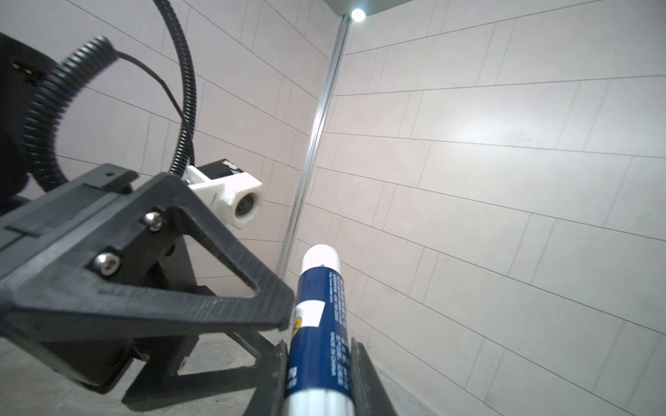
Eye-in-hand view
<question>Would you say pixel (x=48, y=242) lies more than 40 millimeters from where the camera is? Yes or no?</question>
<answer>Yes</answer>
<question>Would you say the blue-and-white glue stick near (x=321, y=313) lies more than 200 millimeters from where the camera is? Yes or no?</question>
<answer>No</answer>
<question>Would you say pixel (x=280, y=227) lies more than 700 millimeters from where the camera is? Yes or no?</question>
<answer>Yes</answer>
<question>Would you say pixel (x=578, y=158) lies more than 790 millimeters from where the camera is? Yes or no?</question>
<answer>No</answer>
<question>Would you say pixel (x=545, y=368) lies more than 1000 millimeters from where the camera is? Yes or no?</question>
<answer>No</answer>
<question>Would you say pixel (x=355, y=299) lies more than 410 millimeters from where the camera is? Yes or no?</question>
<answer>Yes</answer>
